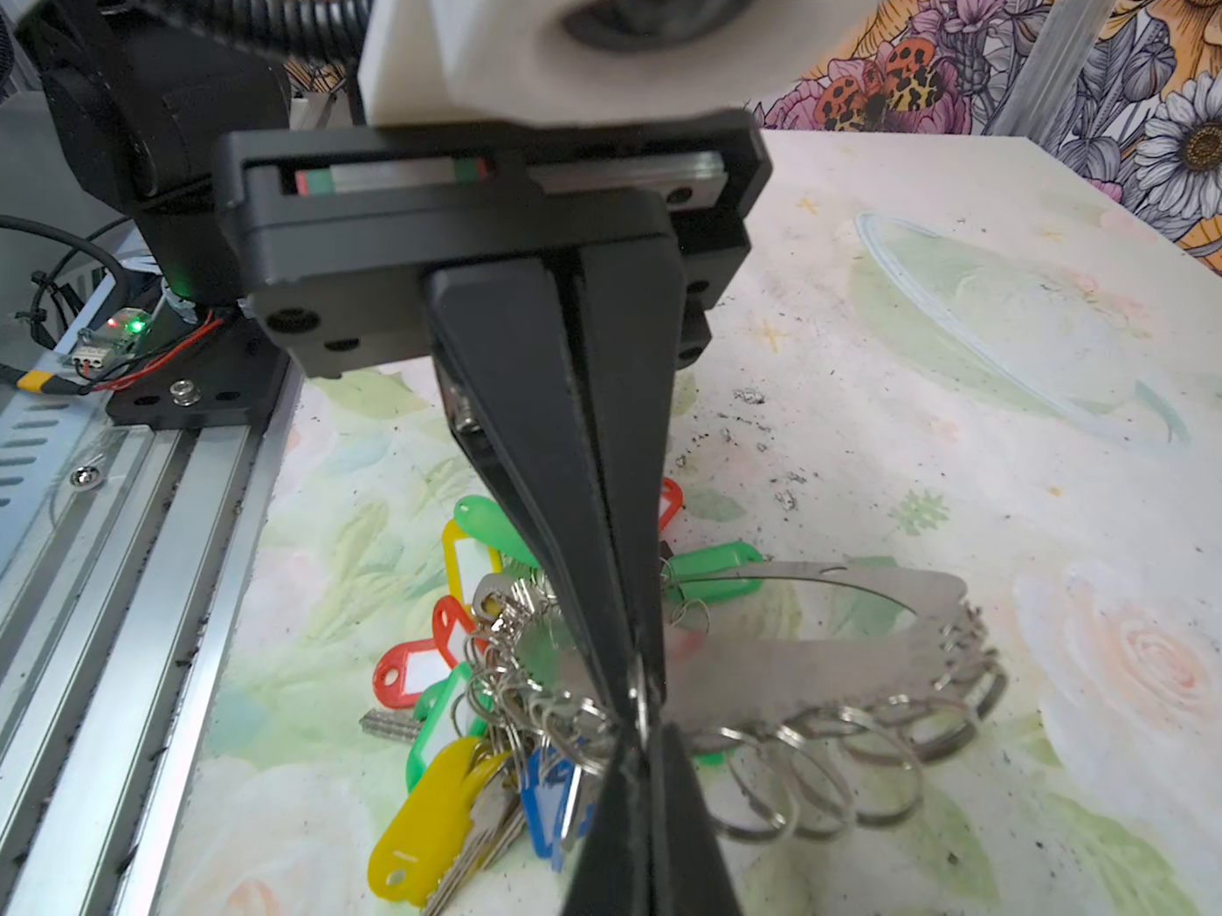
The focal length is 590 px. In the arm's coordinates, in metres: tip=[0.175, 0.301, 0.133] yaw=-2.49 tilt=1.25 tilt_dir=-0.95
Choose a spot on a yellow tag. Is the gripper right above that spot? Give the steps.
Yellow tag: pixel (423, 841)
Going straight down, the gripper lands at: (605, 900)
Error right in the picture ≈ -0.052 m
Error up in the picture ≈ 0.007 m
Picture right, in the arm's axes = (cos(yaw), sin(yaw)) = (cos(-2.49), sin(-2.49)) = (-0.795, -0.606)
Picture up, in the arm's axes = (-sin(yaw), cos(yaw)) = (0.606, -0.795)
Move = error right × picture right + error up × picture up = -0.052 × (-0.795, -0.606) + 0.007 × (0.606, -0.795) = (0.046, 0.026) m
Goal = tip + move = (0.175, 0.301) + (0.046, 0.026) = (0.221, 0.327) m
Length of the move = √(0.046² + 0.026²) = 0.053 m
Lined up (within 0.02 m)? 0.053 ≥ 0.02, so no
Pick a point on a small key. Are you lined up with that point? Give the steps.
Small key: pixel (493, 809)
Going straight down, the gripper lands at: (605, 900)
Error right in the picture ≈ -0.036 m
Error up in the picture ≈ 0.019 m
Picture right, in the arm's axes = (cos(yaw), sin(yaw)) = (cos(-2.49), sin(-2.49)) = (-0.795, -0.606)
Picture up, in the arm's axes = (-sin(yaw), cos(yaw)) = (0.606, -0.795)
Move = error right × picture right + error up × picture up = -0.036 × (-0.795, -0.606) + 0.019 × (0.606, -0.795) = (0.040, 0.007) m
Goal = tip + move = (0.175, 0.301) + (0.040, 0.007) = (0.215, 0.308) m
Length of the move = √(0.040² + 0.007²) = 0.041 m
Lined up (within 0.02 m)? 0.041 ≥ 0.02, so no
